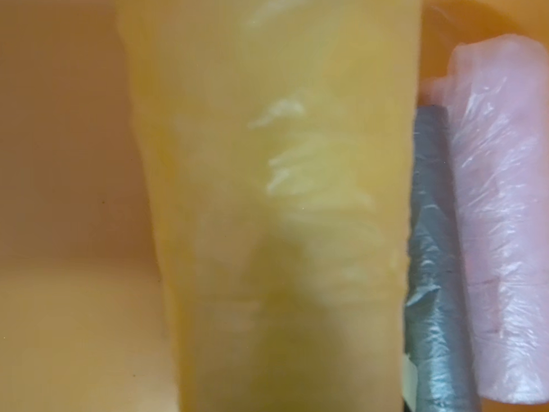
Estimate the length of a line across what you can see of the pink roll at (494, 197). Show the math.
Real size ≈ 13.9 cm
Opposite edges: (483, 42), (510, 402)
Apparent size = √((510 − 483)² + (402 − 42)²) = 361 px
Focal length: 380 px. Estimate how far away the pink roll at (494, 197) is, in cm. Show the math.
Distance = focal length × real size / apparent size = 380 × 13.9 / 361 = 14.6 cm
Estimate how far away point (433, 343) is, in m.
0.14
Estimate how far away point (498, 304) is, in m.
0.15
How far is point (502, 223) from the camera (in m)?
0.15
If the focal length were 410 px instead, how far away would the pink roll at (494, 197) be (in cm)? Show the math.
Distance = focal length × real size / apparent size = 410 × 13.9 / 361 = 15.8 cm
